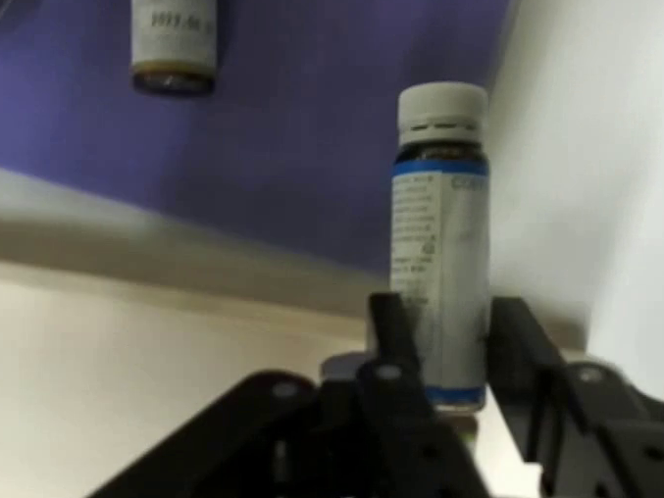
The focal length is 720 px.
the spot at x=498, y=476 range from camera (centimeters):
22
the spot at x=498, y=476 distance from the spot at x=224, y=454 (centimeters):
14
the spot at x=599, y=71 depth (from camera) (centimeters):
22
